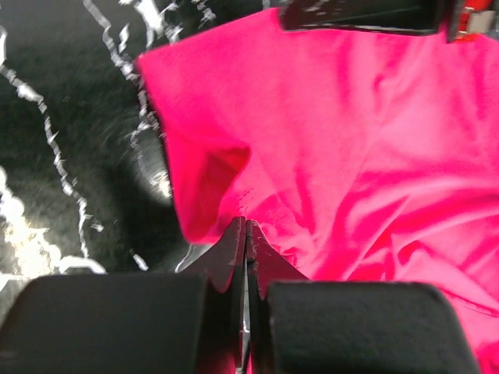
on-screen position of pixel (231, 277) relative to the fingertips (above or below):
Below.
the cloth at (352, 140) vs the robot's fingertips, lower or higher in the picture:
Higher.
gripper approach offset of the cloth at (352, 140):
77mm.
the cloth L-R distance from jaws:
Right 71mm.
